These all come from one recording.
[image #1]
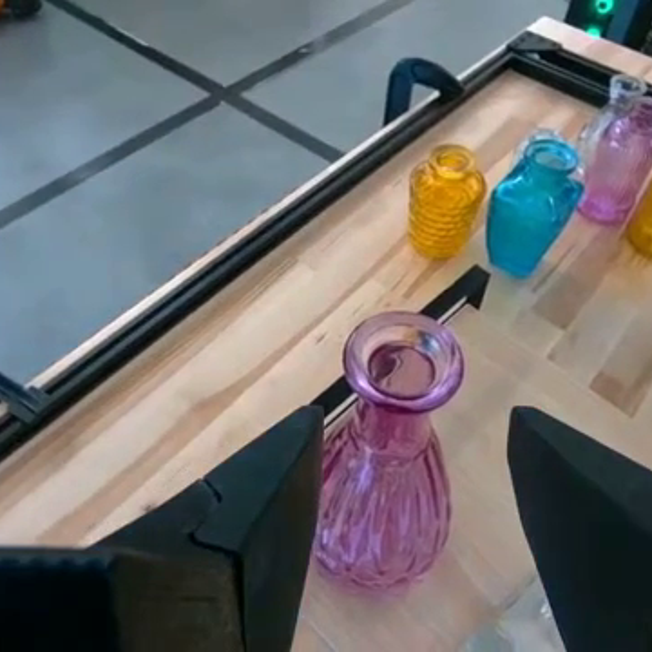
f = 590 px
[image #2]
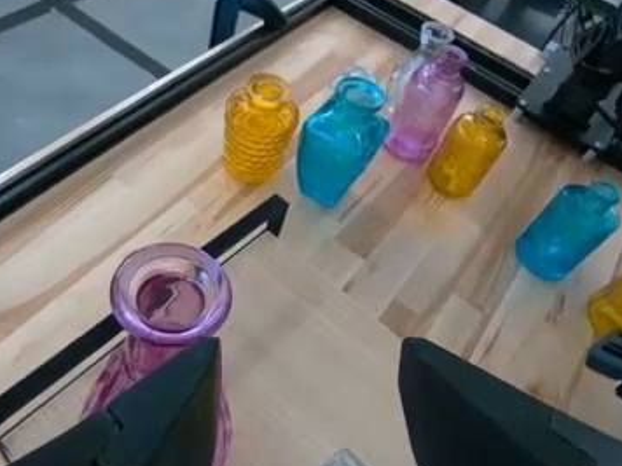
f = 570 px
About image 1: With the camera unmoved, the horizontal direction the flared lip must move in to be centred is left.
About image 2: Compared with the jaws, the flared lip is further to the left in the image.
